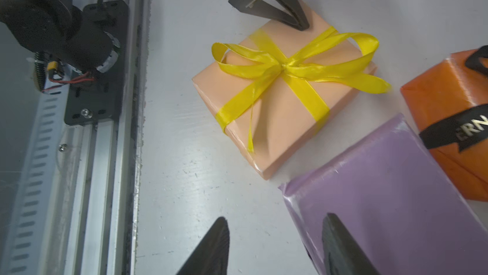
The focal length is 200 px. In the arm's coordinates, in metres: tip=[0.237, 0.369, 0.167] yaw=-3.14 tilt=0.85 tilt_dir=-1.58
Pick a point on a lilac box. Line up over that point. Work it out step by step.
Lilac box: at (423, 239)
Spot straight below the gripper: (257, 208)
Offset right in the picture ≈ 0.134 m
Offset up in the picture ≈ -0.016 m
Picture right, in the arm's axes = (cos(yaw), sin(yaw)) = (cos(-3.14), sin(-3.14)) = (-1.000, -0.002)
Picture up, in the arm's axes = (-sin(yaw), cos(yaw)) = (0.002, -1.000)
Move = offset right × picture right + offset up × picture up = 0.134 × (-1.000, -0.002) + (-0.016) × (0.002, -1.000) = (-0.134, 0.016) m
Target = tip + move = (0.237, 0.369) + (-0.134, 0.016) = (0.103, 0.385) m
Length of the move = √((-0.134)² + 0.016²) = 0.135 m
Lined up before moving (within 0.02 m)? 0.135 ≥ 0.02, so no
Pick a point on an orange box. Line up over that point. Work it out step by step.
Orange box: at (487, 171)
Spot straight below the gripper: (257, 208)
Offset right in the picture ≈ 0.211 m
Offset up in the picture ≈ 0.036 m
Picture right, in the arm's axes = (cos(yaw), sin(yaw)) = (cos(-3.14), sin(-3.14)) = (-1.000, -0.002)
Picture up, in the arm's axes = (-sin(yaw), cos(yaw)) = (0.002, -1.000)
Move = offset right × picture right + offset up × picture up = 0.211 × (-1.000, -0.002) + 0.036 × (0.002, -1.000) = (-0.211, -0.036) m
Target = tip + move = (0.237, 0.369) + (-0.211, -0.036) = (0.026, 0.333) m
Length of the move = √((-0.211)² + (-0.036)²) = 0.214 m
Lined up before moving (within 0.02 m)? 0.214 ≥ 0.02, so no
